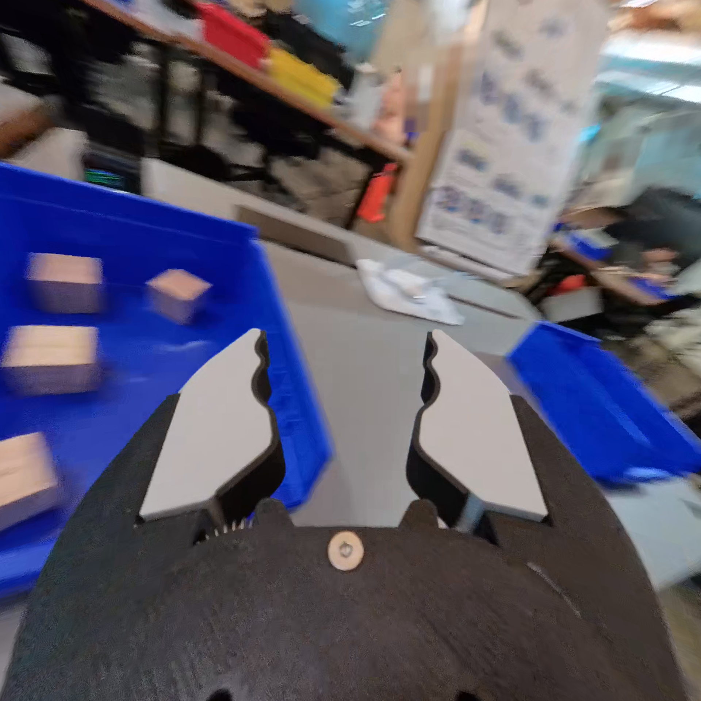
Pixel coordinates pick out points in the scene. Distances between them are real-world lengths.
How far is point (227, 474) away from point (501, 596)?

2 inches.

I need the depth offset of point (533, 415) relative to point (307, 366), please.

-12 inches.

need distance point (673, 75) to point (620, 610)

282 inches.

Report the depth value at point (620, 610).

2 inches.

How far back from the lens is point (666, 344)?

166 inches.

